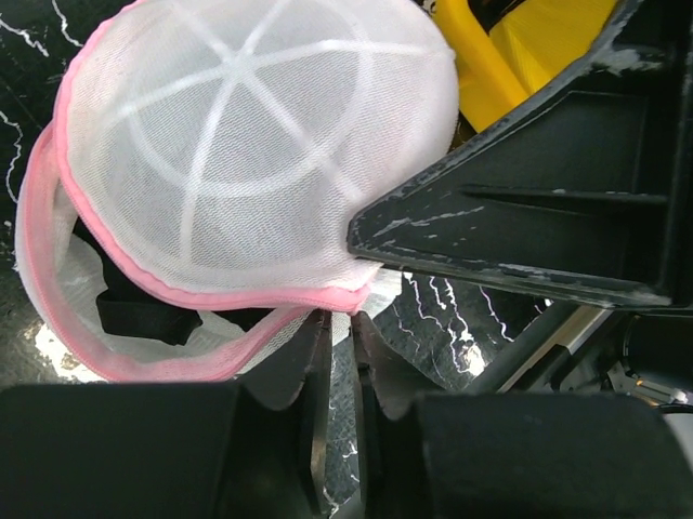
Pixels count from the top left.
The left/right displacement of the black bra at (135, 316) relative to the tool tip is eighty-two millimetres left.
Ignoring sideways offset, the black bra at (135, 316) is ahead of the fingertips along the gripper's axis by nine millimetres.
